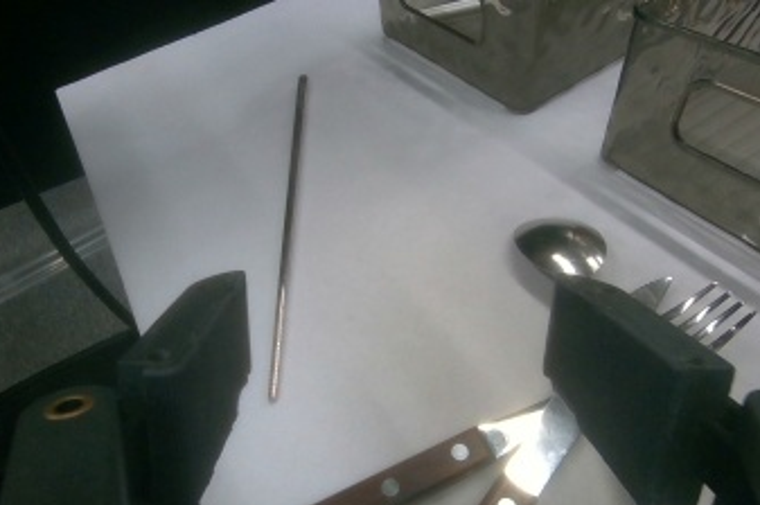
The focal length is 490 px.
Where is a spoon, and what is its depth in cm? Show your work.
Position in the image: (560, 244)
Opposite edges: (525, 252), (606, 246)
Span in the image = √((606 − 525)² + (252 − 246)²) = 81 px
Real span ≈ 3.4 cm
Distance from the camera = focal length × real span ÷ span in the image = 490 × 3.4 ÷ 81 = 20.6 cm
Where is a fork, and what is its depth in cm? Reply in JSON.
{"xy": [711, 309], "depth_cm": 19.3}
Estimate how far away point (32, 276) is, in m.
1.213
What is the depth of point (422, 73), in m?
0.332
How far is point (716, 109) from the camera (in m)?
0.258
